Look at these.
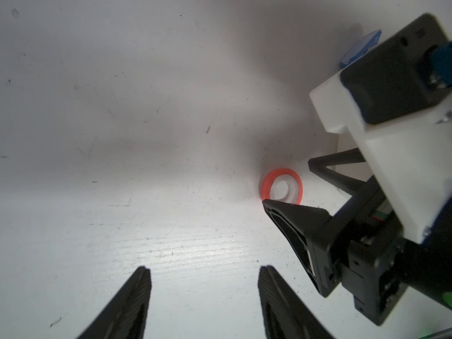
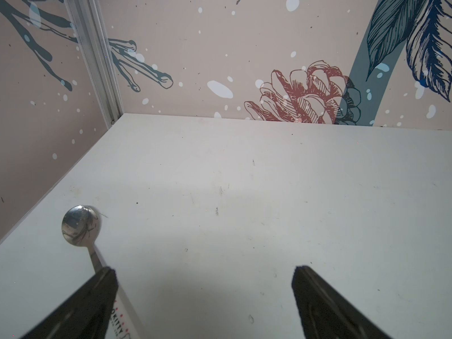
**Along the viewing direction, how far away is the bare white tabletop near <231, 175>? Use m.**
0.302 meters

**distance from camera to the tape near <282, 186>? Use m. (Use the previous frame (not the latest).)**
0.226 meters

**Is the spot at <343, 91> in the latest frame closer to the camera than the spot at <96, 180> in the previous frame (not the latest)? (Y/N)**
N

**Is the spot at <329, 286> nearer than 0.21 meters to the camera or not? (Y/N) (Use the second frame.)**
Y

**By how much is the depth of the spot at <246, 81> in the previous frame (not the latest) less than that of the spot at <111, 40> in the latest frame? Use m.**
0.186 meters

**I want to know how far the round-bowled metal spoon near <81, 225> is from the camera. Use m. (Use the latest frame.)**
0.205 meters

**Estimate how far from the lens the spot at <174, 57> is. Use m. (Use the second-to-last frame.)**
0.170 meters

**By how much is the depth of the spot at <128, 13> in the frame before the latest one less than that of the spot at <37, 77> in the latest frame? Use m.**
0.126 meters

